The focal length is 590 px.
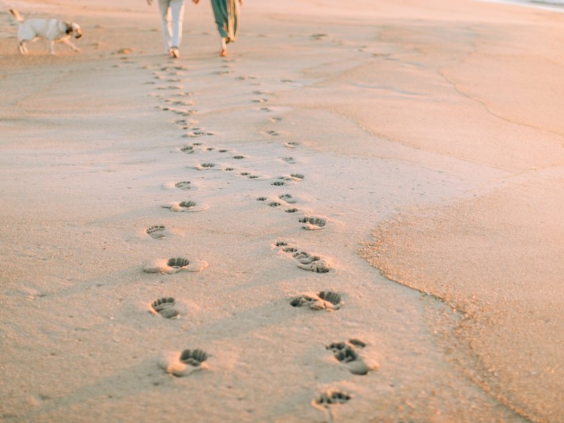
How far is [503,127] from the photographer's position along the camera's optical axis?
4.85 m

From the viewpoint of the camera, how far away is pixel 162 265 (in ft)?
8.34

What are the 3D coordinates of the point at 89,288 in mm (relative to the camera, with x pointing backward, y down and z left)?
(-2359, 306, 770)

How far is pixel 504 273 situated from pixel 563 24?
9155 millimetres

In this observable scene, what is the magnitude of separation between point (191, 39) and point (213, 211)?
6.04 metres

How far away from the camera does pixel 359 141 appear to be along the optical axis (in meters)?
4.36

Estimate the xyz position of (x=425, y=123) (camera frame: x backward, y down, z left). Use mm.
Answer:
(-4854, -735, -1193)

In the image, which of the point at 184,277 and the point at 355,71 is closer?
the point at 184,277

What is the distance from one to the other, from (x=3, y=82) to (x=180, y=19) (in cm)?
221

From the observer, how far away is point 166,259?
8.54 feet

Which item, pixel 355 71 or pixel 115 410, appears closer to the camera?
pixel 115 410

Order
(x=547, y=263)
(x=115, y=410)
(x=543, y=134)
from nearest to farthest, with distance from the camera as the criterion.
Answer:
(x=115, y=410) → (x=547, y=263) → (x=543, y=134)

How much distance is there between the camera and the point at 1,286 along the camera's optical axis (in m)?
2.36

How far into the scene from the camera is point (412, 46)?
25.7 ft

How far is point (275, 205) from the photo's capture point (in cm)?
319

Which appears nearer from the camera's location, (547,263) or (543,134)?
(547,263)

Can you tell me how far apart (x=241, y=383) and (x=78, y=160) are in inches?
102

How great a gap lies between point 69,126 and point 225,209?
7.25ft

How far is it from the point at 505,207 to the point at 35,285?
2433mm

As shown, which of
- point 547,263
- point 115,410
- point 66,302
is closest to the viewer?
point 115,410

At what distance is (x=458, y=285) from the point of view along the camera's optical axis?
7.98 feet

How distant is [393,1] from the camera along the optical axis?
45.3ft

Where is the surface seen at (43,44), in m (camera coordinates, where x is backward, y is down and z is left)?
(-8.13, -2.30, 3.28)
